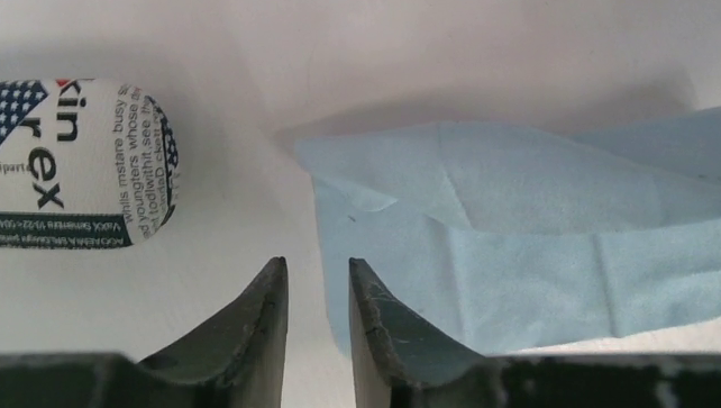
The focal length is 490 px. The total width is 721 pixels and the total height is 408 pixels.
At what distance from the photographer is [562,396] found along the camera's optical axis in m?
0.033

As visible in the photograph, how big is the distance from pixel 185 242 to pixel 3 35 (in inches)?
4.52

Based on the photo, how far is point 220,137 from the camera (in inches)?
7.17

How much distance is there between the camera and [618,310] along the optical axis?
0.563 ft

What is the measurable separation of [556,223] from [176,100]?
0.473ft

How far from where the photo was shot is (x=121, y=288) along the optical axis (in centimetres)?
19.2

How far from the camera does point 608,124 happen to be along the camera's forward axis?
167 mm

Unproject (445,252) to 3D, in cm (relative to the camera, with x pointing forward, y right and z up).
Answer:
(17.6, 3.0, -1.7)

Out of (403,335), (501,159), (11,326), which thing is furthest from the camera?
(11,326)

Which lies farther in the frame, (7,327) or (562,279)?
(7,327)

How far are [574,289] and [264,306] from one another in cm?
11.8

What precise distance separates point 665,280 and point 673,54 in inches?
2.91

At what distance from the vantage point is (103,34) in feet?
0.603

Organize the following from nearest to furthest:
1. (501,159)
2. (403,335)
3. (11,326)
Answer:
(403,335) < (501,159) < (11,326)

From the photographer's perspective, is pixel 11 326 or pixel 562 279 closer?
pixel 562 279

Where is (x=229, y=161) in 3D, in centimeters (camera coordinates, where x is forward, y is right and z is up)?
(18.2, -5.0, 1.6)

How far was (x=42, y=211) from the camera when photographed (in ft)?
0.513

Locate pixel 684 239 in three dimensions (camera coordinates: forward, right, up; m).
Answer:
(0.167, 0.107, -0.012)

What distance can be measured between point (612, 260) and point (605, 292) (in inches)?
0.45

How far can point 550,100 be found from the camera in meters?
0.168

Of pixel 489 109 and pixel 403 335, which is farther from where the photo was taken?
pixel 489 109

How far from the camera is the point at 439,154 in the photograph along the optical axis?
0.168 m

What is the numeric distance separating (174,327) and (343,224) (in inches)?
3.23
